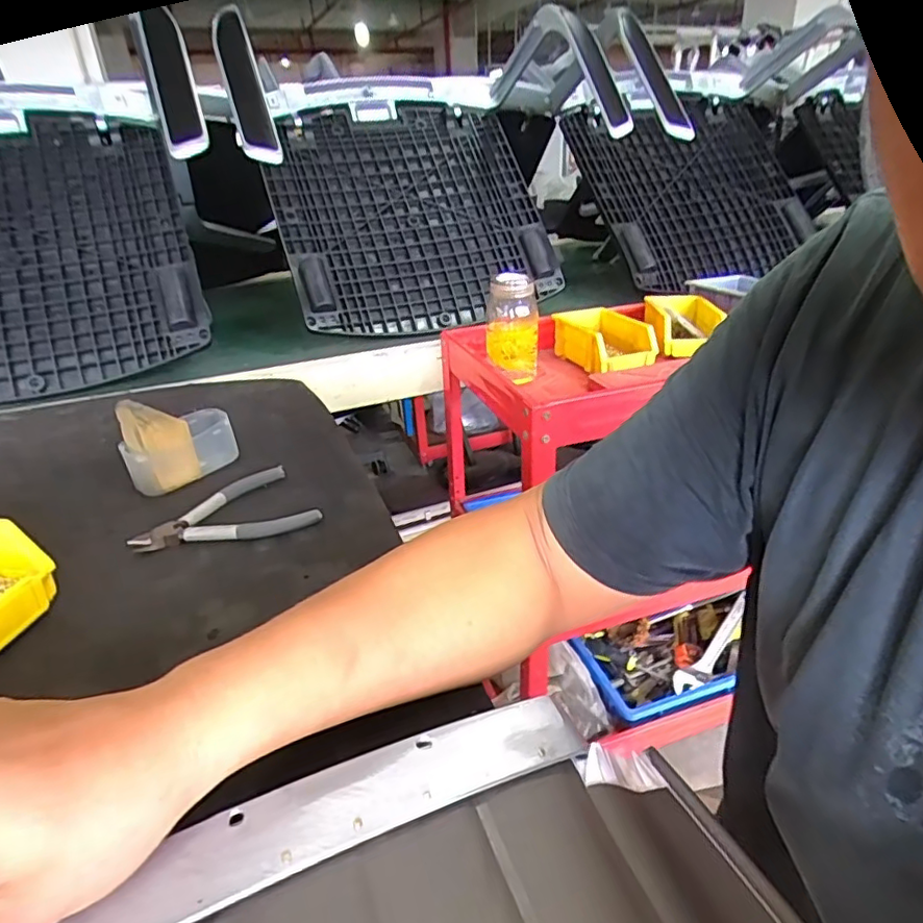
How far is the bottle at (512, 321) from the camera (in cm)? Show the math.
Opposite edges: (517, 272), (515, 384)
Actual size ≈ 17.4 cm
Size in the image = √((517 − 515)² + (384 − 272)²) = 112 px
Focal length ≈ 610 px
Depth = focal length × actual size ÷ size in the image = 610 × 17.4 ÷ 112 = 94.8 cm
